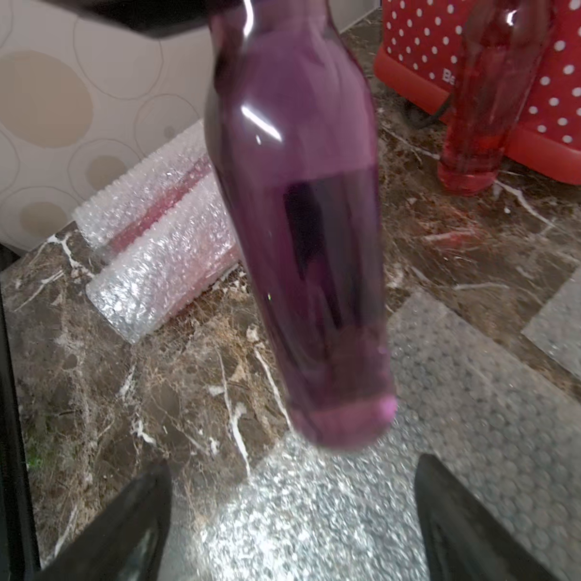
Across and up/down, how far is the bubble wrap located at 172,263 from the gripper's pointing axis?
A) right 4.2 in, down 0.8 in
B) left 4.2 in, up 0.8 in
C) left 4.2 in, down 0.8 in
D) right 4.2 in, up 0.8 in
C)

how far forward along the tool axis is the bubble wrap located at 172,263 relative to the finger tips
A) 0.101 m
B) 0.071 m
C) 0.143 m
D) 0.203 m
D)

